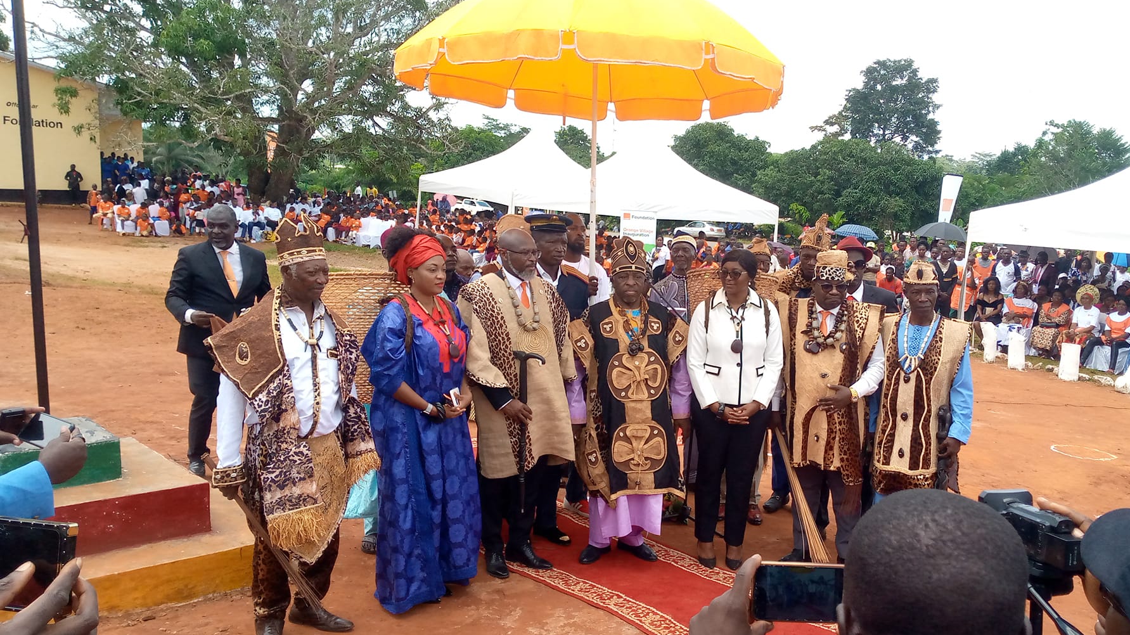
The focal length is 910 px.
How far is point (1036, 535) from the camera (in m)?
1.804
